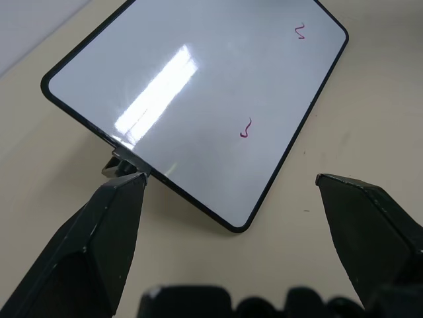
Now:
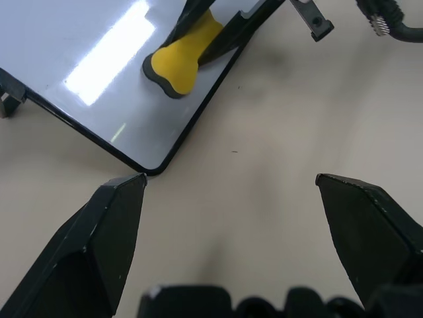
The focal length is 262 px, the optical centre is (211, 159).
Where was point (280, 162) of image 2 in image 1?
hidden
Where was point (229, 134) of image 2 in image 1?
[300, 195]
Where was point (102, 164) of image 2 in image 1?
[195, 219]
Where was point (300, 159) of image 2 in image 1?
hidden
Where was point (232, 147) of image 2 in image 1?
[304, 206]
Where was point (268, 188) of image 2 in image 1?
hidden
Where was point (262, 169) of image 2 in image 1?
hidden
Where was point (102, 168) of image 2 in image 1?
[196, 222]
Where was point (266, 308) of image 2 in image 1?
on the gripper
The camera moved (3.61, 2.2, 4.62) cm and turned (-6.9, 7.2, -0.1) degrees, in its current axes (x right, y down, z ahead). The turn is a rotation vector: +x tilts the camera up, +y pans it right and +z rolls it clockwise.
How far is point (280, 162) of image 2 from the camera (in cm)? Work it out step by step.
Match in image 1: hidden, so can't triangulate
Depth by eye ≈ 17.9 cm
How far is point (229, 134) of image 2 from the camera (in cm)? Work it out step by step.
Match in image 1: (300, 195)
Lens distortion: small
Corrected for the turn = (300, 195) rotated by (6.9, -7.2, 0.1) degrees = (264, 163)
Disparity in x = 264 - 229 = 35 px
Pixels from centre = 264 - 211 = 53 px
Depth = (focal length × move right - pixels from centre × move ahead) / disparity = (262 × 3.61 - 53 × 4.62) / 35 = (945.82 - 244.86) / 35 = 700.96 / 35 = 20.0 cm
